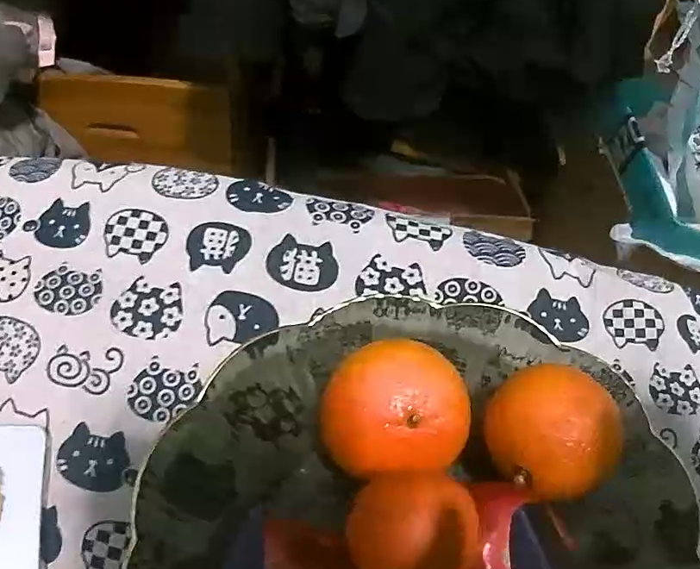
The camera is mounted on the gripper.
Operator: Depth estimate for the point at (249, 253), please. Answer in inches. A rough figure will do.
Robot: 11 inches
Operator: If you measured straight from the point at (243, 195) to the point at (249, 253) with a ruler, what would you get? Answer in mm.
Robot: 42 millimeters
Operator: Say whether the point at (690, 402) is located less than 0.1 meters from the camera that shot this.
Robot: no
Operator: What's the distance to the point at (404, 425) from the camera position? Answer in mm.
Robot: 202 millimeters
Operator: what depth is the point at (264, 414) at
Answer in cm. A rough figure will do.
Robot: 25 centimeters
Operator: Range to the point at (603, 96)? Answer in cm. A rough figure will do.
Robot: 52 centimeters
